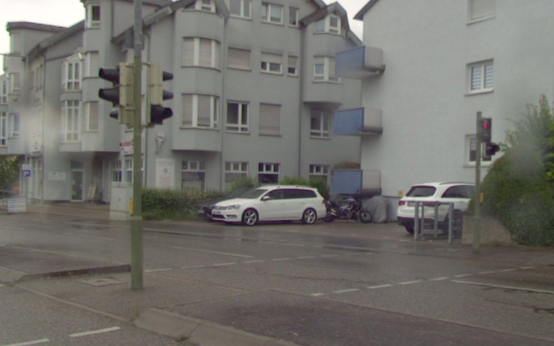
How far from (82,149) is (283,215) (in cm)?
1760

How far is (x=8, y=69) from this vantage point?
46.2 m

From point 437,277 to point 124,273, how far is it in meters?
5.20

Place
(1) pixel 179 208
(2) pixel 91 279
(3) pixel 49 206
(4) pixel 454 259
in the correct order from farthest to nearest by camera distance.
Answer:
(3) pixel 49 206, (1) pixel 179 208, (4) pixel 454 259, (2) pixel 91 279

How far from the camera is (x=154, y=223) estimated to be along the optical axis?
84.6 feet

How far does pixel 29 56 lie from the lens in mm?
44105

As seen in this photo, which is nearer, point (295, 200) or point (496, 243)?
point (496, 243)

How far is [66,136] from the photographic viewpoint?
37790 millimetres

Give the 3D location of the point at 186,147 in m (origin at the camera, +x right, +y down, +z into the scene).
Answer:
(-4.53, -1.25, 31.44)

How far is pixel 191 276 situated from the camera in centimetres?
1029

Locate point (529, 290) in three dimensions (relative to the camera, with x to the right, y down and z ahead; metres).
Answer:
(6.02, 2.71, 14.66)

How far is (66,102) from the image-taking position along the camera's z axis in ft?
124

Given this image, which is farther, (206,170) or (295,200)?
(206,170)

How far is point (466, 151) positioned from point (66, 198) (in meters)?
26.2

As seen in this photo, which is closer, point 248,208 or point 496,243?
point 496,243

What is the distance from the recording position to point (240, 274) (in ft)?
34.5

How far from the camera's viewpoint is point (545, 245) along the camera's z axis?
589 inches

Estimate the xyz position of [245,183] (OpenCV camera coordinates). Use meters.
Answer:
(-1.48, 0.46, 29.04)

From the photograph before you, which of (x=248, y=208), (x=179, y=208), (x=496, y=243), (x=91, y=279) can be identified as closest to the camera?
(x=91, y=279)

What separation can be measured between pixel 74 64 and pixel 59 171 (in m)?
6.62

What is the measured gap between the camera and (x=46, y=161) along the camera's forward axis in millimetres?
39084

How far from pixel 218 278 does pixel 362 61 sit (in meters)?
18.8

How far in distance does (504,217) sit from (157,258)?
27.0 ft
